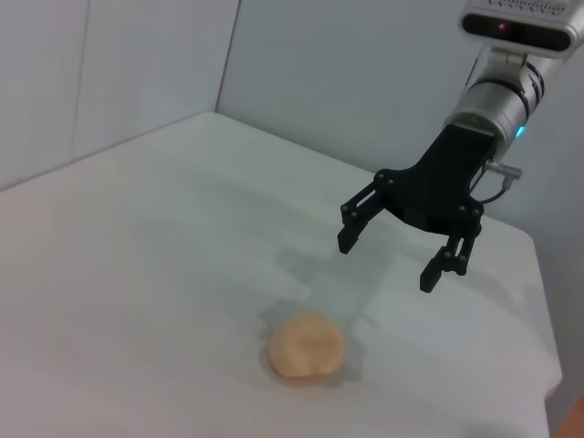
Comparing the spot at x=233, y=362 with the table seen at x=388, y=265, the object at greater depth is the table seen at x=388, y=265.
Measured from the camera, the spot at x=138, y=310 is 47.3 cm away.
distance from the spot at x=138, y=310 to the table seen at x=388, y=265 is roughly 32.1 cm
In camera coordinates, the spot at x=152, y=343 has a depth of 44.4 cm.
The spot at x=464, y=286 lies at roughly 68.3 cm from the camera.
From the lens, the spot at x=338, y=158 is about 95.5 cm away.
